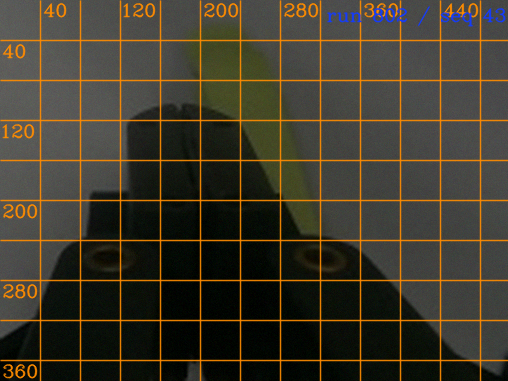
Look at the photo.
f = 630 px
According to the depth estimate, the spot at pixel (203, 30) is 13.3 cm from the camera.
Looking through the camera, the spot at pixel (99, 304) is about 6.3 cm away.
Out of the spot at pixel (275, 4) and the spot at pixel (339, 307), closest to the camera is the spot at pixel (339, 307).
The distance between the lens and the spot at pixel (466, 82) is 14.0 cm.
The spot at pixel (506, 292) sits 12.2 cm from the camera.
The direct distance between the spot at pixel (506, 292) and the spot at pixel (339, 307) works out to 6.5 cm.
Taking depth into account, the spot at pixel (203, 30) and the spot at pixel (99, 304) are 8.4 cm apart.
